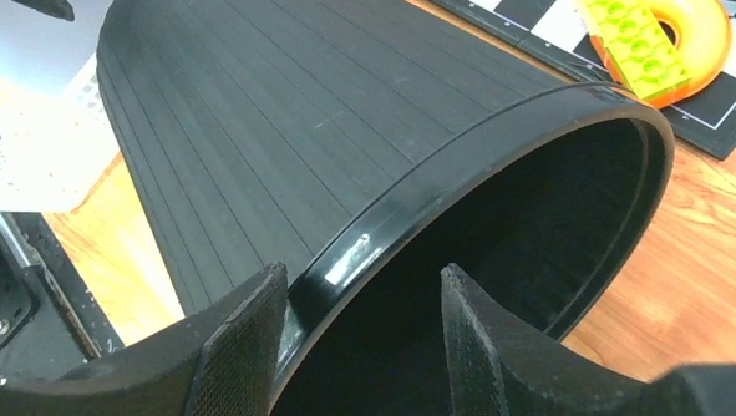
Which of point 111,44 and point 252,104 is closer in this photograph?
point 252,104

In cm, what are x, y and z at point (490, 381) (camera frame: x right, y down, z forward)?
(1.8, 2.5, 7.7)

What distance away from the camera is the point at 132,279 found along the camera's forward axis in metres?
0.488

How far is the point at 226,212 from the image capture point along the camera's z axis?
0.181 m

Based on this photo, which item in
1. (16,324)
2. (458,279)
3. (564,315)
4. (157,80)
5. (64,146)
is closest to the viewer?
(458,279)

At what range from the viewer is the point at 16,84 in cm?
47.0

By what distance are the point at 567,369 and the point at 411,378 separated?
0.738 feet

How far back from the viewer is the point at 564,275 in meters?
0.275

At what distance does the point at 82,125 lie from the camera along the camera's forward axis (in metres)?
0.472

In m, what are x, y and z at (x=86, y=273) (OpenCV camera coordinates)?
(-0.266, 0.062, 0.513)

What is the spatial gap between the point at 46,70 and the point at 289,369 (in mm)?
448

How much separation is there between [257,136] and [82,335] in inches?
16.37

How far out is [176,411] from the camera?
2.82 inches

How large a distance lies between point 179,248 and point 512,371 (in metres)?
0.151

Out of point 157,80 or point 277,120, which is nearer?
point 277,120

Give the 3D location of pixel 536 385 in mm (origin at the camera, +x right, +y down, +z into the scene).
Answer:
(21, 22, 67)

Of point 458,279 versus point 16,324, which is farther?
point 16,324

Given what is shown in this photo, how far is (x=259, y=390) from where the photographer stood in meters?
0.115

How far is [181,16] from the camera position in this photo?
0.248m

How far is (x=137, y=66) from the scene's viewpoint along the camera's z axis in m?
0.253

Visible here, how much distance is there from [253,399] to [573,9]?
1.210ft

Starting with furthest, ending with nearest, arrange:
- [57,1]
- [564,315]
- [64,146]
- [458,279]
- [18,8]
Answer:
[64,146]
[18,8]
[57,1]
[564,315]
[458,279]

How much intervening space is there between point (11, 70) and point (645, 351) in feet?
1.737
